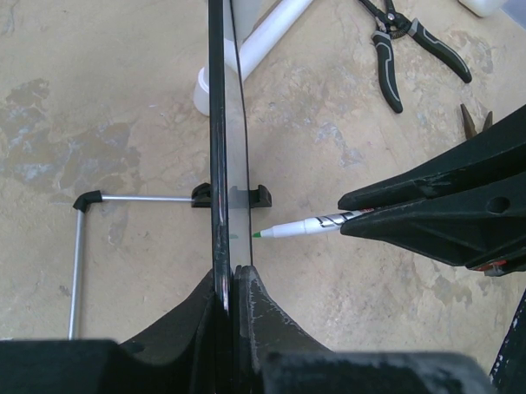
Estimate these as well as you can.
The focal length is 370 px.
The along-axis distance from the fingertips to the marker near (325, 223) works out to 7 centimetres.
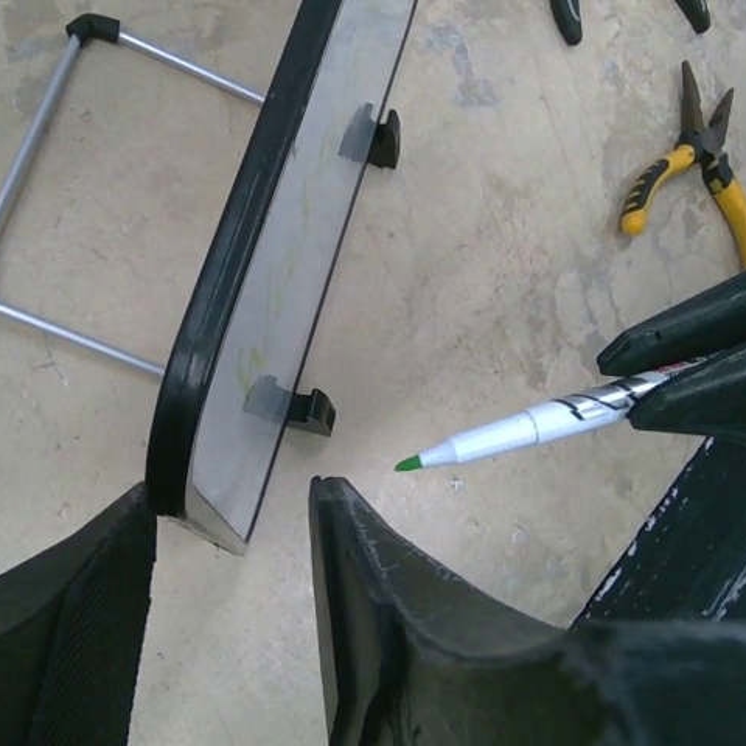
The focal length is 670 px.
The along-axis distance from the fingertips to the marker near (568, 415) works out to 2 centimetres.
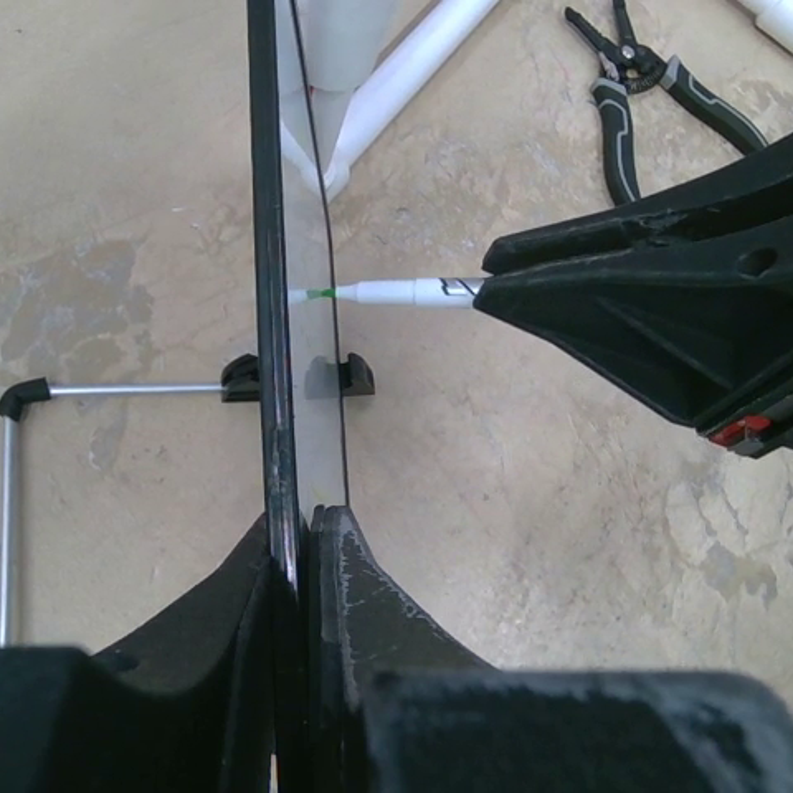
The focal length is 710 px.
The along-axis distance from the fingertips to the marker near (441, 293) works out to 10 centimetres.
